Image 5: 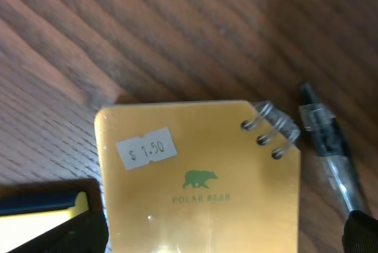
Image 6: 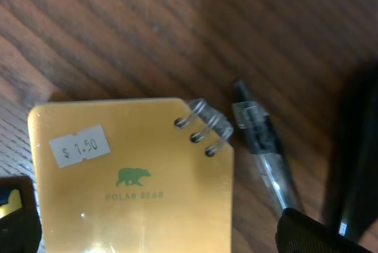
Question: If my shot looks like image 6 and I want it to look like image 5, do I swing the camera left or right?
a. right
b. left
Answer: b. left

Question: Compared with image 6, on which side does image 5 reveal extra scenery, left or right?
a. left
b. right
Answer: a. left

